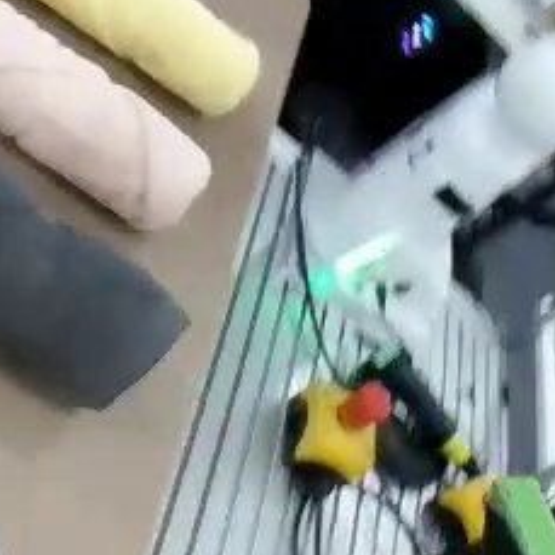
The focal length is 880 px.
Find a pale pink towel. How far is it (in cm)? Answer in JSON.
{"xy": [6, 69], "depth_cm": 55.9}
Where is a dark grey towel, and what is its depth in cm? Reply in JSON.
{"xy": [23, 287], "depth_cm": 46.8}
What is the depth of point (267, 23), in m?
0.936
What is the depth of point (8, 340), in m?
0.484
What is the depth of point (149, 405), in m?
0.571
